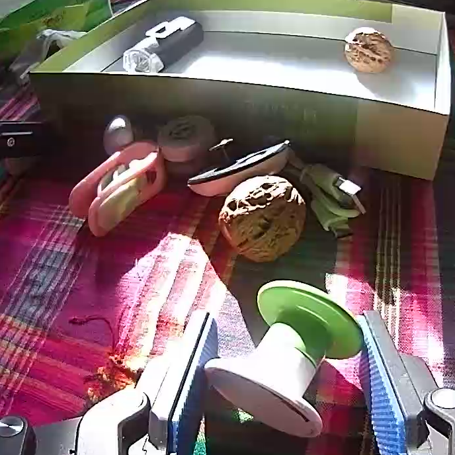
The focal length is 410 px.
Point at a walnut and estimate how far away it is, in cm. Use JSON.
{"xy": [264, 213], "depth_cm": 13.6}
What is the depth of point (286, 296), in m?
0.109
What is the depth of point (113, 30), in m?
0.273
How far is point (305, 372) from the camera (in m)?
0.100
